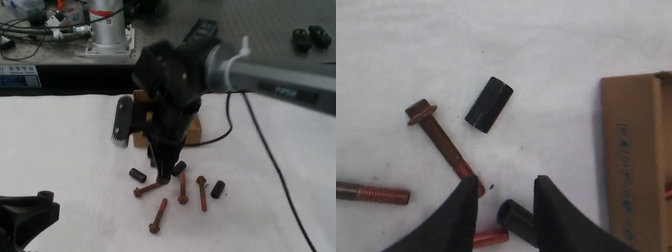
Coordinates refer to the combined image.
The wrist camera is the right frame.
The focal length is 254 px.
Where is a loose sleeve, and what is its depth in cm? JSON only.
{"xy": [516, 218], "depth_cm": 16.8}
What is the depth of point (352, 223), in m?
0.155
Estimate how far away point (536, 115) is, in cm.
17.7
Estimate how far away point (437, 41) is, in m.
0.158
